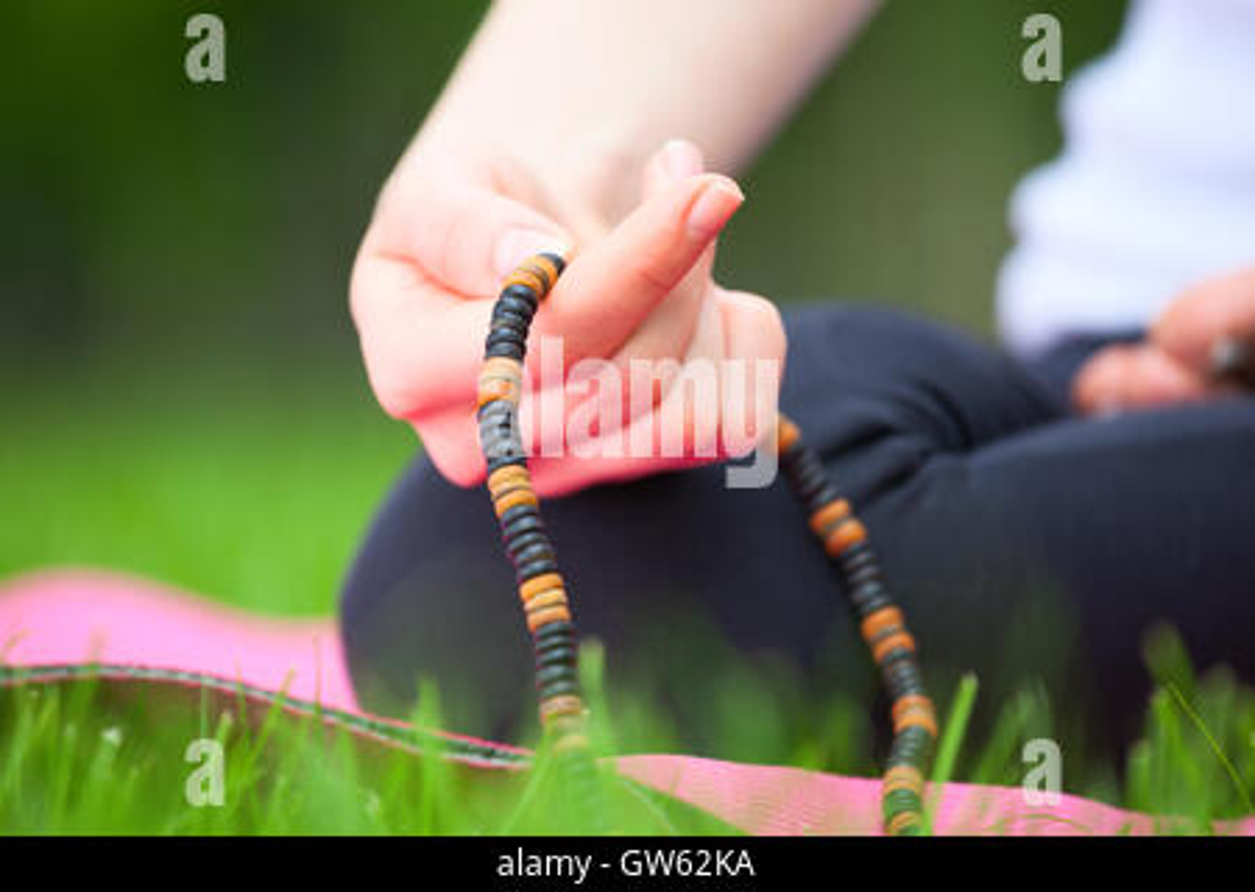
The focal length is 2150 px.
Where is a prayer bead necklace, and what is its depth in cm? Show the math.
Location: (556, 600)
Opposite edges: (478, 411), (930, 751)
Span in pixels = sqrt((930 - 478)**2 + (751 - 411)**2) = 566 px
Actual span ~ 14.0 cm
Distance from the camera = focal length * actual span / span in pixels = 2150 * 14.0 / 566 = 53.2 cm
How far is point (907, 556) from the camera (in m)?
0.709
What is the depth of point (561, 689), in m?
0.531
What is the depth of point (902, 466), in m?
0.732
